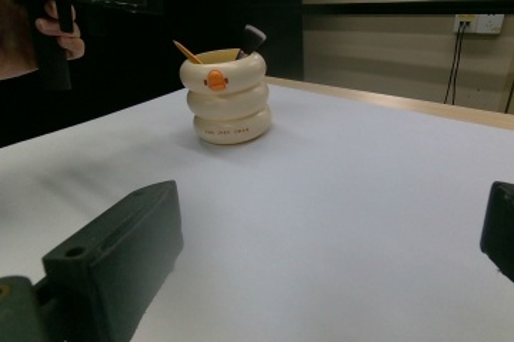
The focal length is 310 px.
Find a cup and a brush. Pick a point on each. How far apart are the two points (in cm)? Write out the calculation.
Cup: pixel (223, 81), depth ≈ 33.4 cm
Brush: pixel (254, 37), depth ≈ 36.6 cm
Offset in the image plane ≈ 6.8 cm
Depth offset = 36.6 − 33.4 = 3.2 cm
Total distance = √(offset in the image plane² + depth offset²) = √(6.8² + 3.2²) = 7.5 cm
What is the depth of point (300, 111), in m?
0.458
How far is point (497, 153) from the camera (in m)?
0.320
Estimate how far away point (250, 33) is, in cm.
36.5
